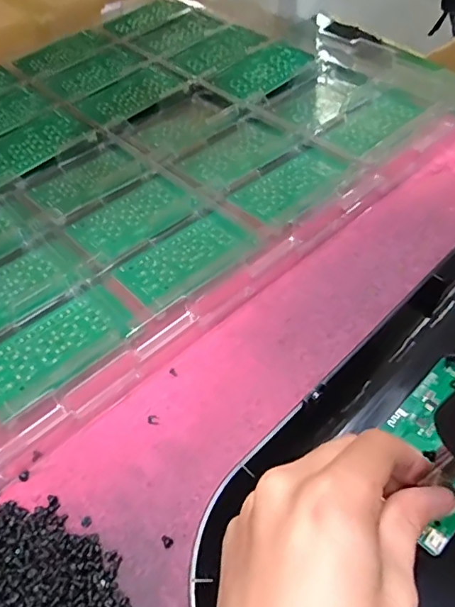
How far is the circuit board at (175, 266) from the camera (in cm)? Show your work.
Edge pixels: (132, 293), (238, 225)
Physical size ~ 9.5 cm
Size in the image = sqrt((238 - 132)**2 + (293 - 225)**2) = 126 px
Focal length ~ 510 px
Depth = focal length * physical size / size in the image = 510 * 9.5 / 126 = 38.5 cm
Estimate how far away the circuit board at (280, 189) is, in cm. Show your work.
Edge pixels: (248, 213), (339, 158)
Physical size ~ 9.0 cm
Size in the image = sqrt((339 - 248)**2 + (213 - 158)**2) = 106 px
Depth = focal length * physical size / size in the image = 510 * 9.0 / 106 = 43.3 cm
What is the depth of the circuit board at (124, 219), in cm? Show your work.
Edge pixels: (82, 248), (183, 190)
Physical size ~ 9.6 cm
Size in the image = sqrt((183 - 82)**2 + (248 - 190)**2) = 116 px
Depth = focal length * physical size / size in the image = 510 * 9.6 / 116 = 42.2 cm
